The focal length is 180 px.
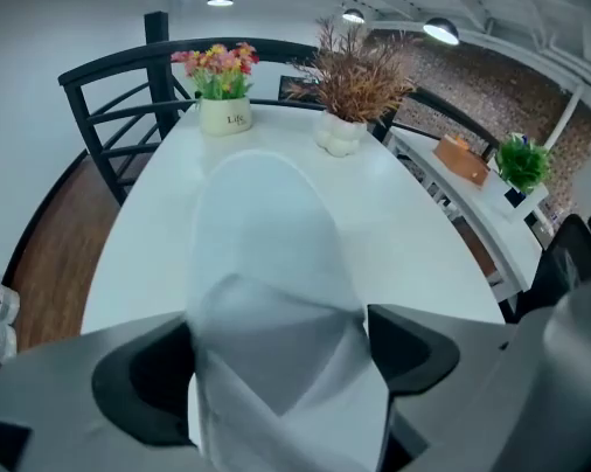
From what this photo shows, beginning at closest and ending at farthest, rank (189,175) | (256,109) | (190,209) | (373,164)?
1. (190,209)
2. (189,175)
3. (373,164)
4. (256,109)

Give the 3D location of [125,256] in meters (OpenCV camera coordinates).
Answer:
(-0.202, 0.028, 0.158)

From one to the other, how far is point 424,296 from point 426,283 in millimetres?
23

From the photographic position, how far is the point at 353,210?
10.94 inches

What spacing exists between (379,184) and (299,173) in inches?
7.42

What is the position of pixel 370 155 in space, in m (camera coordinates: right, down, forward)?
(0.203, -0.210, 0.426)

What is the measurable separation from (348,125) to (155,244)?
1.290ft

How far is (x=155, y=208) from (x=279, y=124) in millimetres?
393

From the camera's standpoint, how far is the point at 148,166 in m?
0.250

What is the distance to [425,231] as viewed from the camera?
289 millimetres

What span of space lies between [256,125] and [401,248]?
1.438ft

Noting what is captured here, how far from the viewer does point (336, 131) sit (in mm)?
329

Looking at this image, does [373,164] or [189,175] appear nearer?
[189,175]

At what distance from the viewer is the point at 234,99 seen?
313mm

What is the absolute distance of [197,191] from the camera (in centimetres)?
23.8

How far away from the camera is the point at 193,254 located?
6.92 inches

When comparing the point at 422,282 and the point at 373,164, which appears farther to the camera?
the point at 373,164

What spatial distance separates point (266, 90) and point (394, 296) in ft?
21.336

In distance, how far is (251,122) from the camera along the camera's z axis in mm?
395

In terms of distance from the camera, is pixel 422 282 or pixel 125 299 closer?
pixel 125 299

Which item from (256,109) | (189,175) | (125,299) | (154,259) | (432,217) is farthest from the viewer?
(256,109)

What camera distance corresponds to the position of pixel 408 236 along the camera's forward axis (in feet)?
0.890

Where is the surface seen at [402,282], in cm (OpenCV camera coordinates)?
(14.3, 6.3, 21.8)
